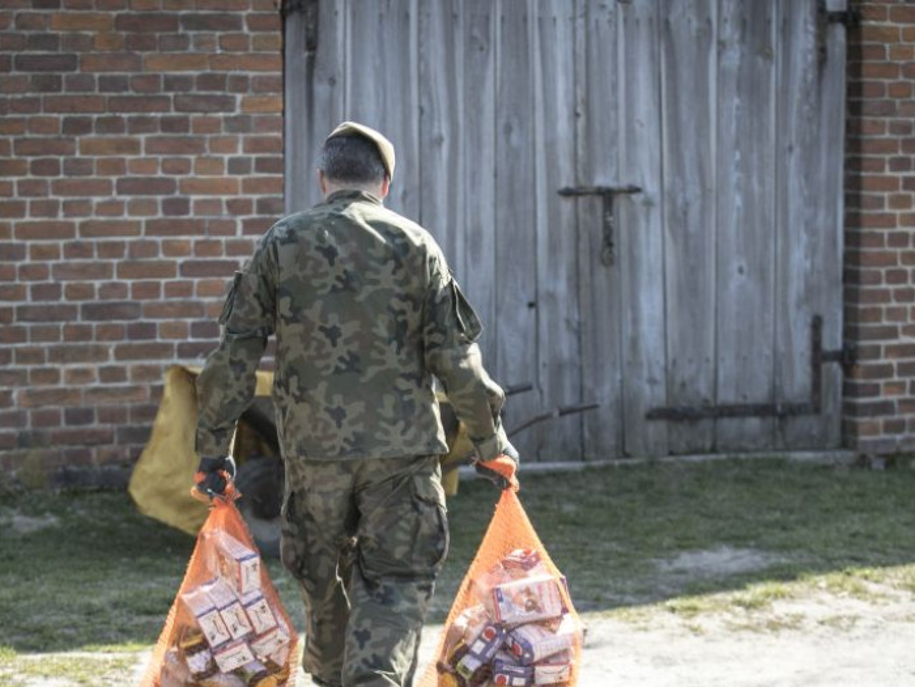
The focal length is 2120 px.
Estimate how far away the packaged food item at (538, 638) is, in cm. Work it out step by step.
Opposite edges: (509, 650), (580, 631)
Physical span ≈ 20.5 cm
Span in the image = √((580 − 509)² + (650 − 631)²) = 73 px
Distance = focal length × physical span / span in the image = 2120 × 20.5 / 73 = 595.3 cm
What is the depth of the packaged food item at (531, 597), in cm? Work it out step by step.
Opposite edges: (490, 609), (562, 595)
Physical span ≈ 20.5 cm
Span in the image = √((562 − 490)² + (609 − 595)²) = 73 px
Distance = focal length × physical span / span in the image = 2120 × 20.5 / 73 = 595.3 cm
